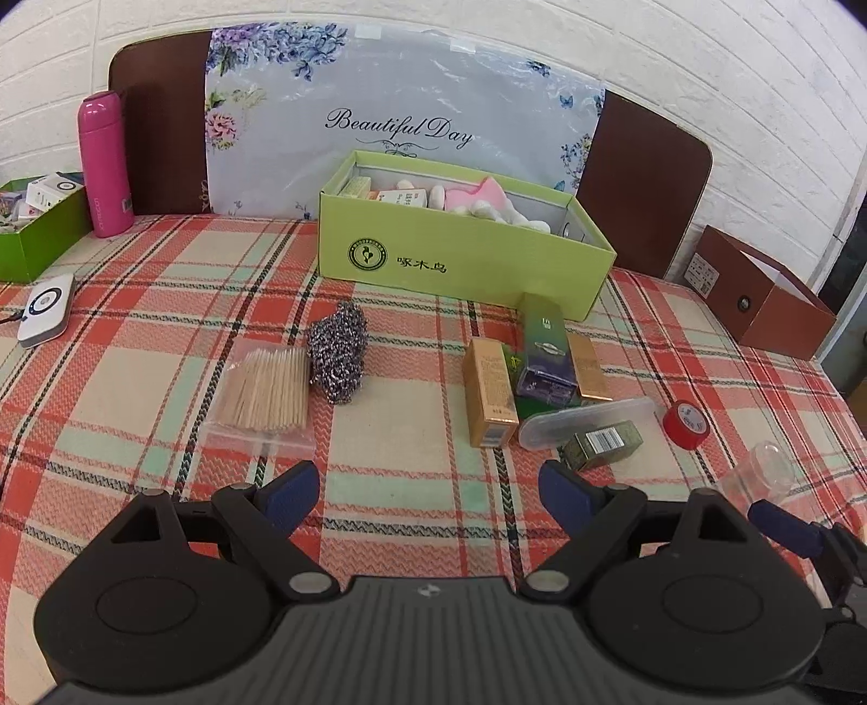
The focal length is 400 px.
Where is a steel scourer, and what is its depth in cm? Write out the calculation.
Position in the image: (339, 353)
Endpoints: (335, 311), (341, 404)
Span in the image = √((341 - 335)² + (404 - 311)²) = 93 px
Physical span ≈ 6.5 cm
Depth = focal length · physical span / span in the image = 400 · 6.5 / 93 = 28.0 cm
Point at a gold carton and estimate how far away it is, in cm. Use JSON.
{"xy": [488, 391], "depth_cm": 26.5}
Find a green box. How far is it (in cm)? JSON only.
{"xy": [461, 255], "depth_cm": 35.3}
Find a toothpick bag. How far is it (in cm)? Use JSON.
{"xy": [266, 391], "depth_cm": 26.2}
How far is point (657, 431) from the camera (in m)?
0.315
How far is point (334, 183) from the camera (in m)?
0.346
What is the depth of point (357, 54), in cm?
34.4
